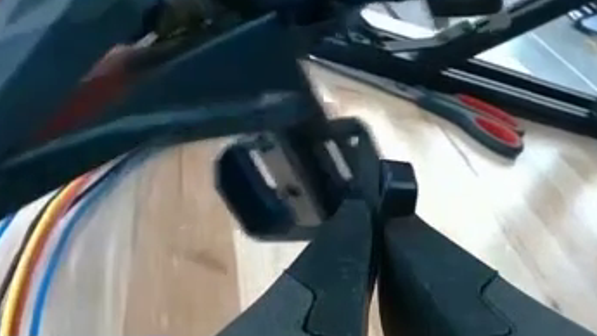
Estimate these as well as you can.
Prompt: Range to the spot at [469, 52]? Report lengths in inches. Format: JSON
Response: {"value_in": 18.5}

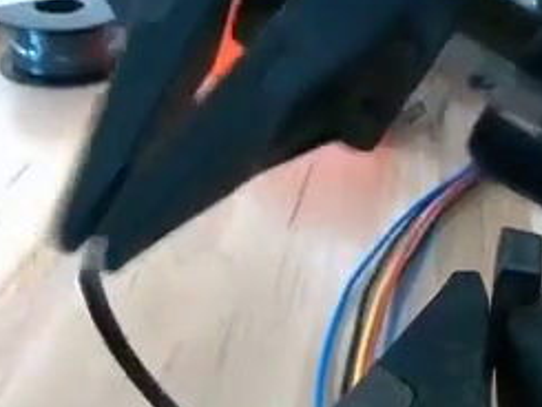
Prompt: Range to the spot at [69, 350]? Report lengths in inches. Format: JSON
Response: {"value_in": 9.9}

